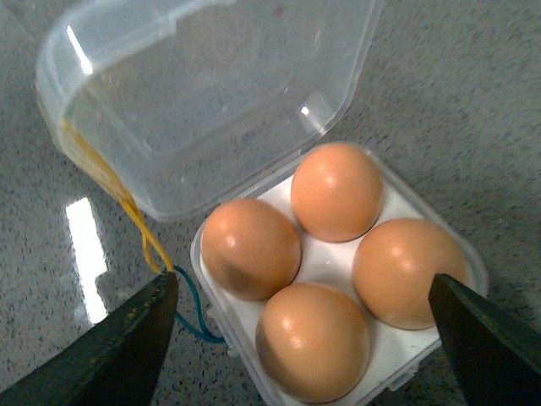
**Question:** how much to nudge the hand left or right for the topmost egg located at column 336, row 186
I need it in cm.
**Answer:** 1.8 cm to the right

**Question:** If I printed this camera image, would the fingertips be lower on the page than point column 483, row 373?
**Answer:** no

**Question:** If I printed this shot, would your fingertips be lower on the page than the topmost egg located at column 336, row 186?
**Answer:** yes

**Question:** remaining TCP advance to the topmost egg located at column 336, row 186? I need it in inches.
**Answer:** 1.8 in

